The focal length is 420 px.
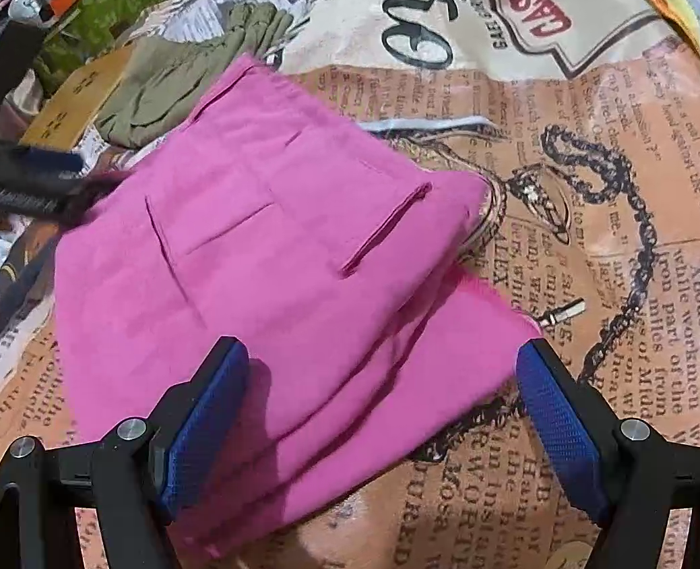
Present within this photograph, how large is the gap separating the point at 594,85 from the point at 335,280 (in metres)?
0.246

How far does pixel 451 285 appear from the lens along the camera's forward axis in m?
0.127

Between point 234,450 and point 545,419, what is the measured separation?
0.255 feet

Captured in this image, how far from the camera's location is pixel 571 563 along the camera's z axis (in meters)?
0.106

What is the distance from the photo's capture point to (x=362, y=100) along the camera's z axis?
0.921ft

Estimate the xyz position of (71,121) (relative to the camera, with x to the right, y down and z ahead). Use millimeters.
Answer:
(-544, -292, 621)

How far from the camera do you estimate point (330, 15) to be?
1.030 ft

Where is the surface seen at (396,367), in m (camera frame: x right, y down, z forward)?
(0.013, 0.023, 0.115)

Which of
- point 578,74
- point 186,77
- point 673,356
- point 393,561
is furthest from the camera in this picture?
point 186,77

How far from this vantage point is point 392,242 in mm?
126

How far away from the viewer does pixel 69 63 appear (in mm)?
1242

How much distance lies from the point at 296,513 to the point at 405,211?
98 millimetres

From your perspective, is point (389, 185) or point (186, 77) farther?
point (186, 77)

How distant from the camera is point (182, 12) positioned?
588mm

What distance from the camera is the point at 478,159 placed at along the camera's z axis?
0.800 feet

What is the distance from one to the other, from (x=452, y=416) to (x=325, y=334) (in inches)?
1.66

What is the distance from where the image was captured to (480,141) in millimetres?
251

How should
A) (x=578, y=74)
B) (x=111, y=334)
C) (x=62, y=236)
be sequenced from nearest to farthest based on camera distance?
(x=111, y=334), (x=62, y=236), (x=578, y=74)

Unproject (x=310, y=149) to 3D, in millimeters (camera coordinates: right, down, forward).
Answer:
(-15, -51, 152)

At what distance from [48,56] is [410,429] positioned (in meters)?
1.953

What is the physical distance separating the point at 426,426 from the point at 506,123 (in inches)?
8.96

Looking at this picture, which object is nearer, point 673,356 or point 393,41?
point 673,356

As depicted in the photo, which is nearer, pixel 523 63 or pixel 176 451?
pixel 176 451
